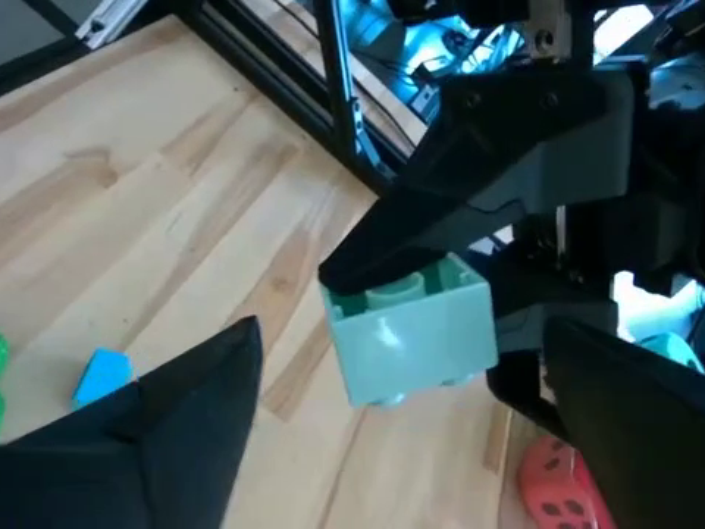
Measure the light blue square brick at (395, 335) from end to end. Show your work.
True size ≈ 3.2 cm
Endpoints: (337, 351), (491, 309)
Apparent size = sqrt((491 - 337)^2 + (351 - 309)^2) = 160 px
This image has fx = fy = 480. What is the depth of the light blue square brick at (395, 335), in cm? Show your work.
Depth = focal length * true size / apparent size = 480 * 3.2 / 160 = 9.6 cm
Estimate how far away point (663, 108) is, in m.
0.136
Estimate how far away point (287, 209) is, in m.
0.467
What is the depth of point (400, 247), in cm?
10.7
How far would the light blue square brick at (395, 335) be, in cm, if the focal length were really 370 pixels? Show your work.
Depth = focal length * true size / apparent size = 370 * 3.2 / 160 = 7.4 cm
